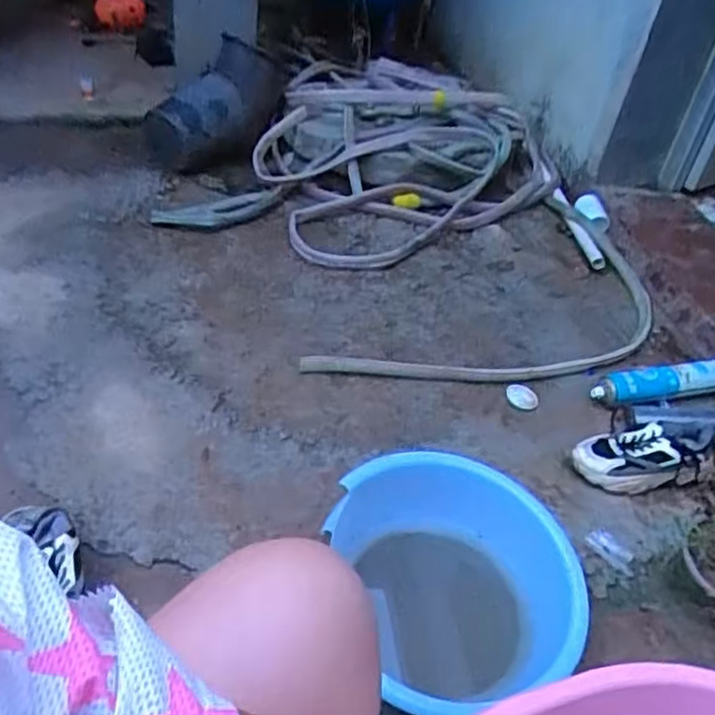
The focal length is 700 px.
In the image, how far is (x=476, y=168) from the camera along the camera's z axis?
169.5 centimetres

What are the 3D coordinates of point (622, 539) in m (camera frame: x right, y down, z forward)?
(0.415, 0.284, 1.087)

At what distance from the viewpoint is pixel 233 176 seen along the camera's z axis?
5.337ft

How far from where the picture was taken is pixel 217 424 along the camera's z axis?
1.171 meters

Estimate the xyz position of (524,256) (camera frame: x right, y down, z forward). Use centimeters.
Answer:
(39.4, -23.7, 163.4)

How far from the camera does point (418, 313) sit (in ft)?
4.829

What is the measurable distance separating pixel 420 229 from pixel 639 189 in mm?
579

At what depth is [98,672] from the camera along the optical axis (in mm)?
255

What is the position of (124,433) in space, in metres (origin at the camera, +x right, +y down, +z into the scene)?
(-0.382, 0.124, 1.139)

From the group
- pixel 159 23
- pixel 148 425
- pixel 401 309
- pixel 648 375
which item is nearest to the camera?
pixel 148 425

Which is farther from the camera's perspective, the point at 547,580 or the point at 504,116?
the point at 504,116

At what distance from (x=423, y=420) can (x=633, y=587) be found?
0.418 meters

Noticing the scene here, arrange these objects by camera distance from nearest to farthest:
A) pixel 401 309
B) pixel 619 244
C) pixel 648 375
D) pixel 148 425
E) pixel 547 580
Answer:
1. pixel 547 580
2. pixel 148 425
3. pixel 648 375
4. pixel 401 309
5. pixel 619 244

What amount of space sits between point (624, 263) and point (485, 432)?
639mm

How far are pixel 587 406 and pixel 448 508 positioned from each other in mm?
417

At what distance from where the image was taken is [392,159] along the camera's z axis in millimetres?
1628

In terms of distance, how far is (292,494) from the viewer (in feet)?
3.502

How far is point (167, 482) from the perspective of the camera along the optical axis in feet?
3.505

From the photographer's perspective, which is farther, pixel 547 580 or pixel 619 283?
pixel 619 283

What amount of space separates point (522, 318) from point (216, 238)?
0.690 m

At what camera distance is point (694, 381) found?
1.292m

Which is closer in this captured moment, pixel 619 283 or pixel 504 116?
pixel 619 283

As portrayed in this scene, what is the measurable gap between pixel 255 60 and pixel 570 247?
854mm
